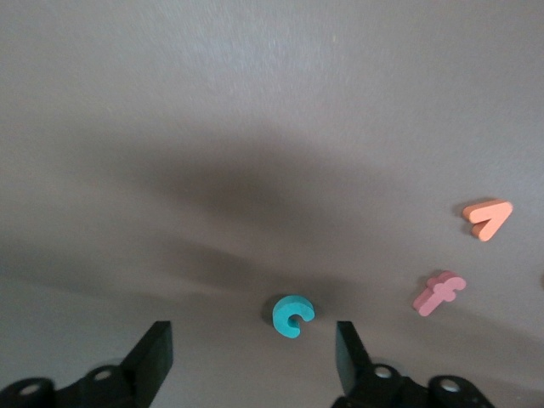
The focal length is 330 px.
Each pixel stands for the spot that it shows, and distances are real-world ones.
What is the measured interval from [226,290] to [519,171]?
182 mm

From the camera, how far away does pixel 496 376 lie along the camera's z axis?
0.764ft

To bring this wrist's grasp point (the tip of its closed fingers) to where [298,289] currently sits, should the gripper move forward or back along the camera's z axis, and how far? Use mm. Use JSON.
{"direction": "forward", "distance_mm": 32}

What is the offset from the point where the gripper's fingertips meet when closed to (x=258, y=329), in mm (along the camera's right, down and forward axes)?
(1, 13, 38)

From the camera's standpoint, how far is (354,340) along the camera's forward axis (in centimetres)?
13.2

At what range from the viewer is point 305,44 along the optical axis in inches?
6.15

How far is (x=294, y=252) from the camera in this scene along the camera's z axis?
18.8 cm

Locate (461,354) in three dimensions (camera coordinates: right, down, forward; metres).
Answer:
(0.128, 0.100, 0.223)

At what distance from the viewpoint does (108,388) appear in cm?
10.0

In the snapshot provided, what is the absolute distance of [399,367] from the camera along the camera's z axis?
0.222 meters

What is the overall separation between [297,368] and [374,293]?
0.071m

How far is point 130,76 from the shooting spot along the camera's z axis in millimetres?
153

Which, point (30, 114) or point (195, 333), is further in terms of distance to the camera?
point (195, 333)

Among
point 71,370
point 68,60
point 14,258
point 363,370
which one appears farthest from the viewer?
point 71,370

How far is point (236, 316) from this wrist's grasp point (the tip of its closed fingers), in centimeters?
3.6

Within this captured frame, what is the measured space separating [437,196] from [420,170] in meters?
0.020

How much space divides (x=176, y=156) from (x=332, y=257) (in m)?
0.103

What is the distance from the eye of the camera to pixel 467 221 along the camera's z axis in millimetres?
193

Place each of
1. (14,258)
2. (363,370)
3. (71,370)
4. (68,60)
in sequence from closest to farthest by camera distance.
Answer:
1. (363,370)
2. (68,60)
3. (14,258)
4. (71,370)

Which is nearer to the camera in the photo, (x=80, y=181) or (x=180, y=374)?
(x=80, y=181)

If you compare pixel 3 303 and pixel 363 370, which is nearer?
pixel 363 370

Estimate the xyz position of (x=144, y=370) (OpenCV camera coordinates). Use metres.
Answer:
(-0.048, 0.060, 0.121)

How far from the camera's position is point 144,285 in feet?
0.610

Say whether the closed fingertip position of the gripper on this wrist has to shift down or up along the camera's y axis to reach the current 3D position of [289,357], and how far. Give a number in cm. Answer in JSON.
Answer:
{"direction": "down", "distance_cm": 3.4}

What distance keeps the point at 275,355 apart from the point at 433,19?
20.7 centimetres

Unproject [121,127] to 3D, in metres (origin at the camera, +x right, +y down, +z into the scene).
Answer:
(-0.074, -0.039, 0.160)

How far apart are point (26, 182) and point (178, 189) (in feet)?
0.246
